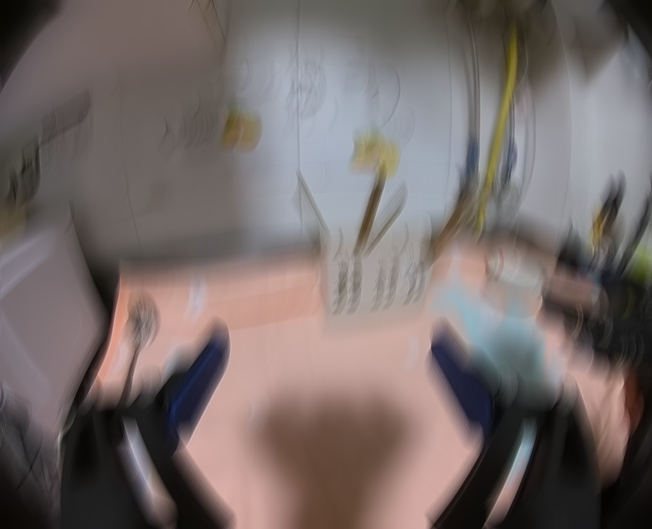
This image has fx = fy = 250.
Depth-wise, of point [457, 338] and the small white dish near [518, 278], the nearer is point [457, 338].
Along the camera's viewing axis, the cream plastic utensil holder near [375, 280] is 15.1 inches out.
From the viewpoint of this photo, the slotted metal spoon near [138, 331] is 13.8 inches away.
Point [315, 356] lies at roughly 13.7 inches from the camera.
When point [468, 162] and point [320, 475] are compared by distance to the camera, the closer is point [320, 475].
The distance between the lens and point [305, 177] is 16.7 inches.
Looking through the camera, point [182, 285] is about 15.9 inches away.
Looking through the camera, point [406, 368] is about 12.6 inches away.
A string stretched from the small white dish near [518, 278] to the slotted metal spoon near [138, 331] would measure 33.3 inches.
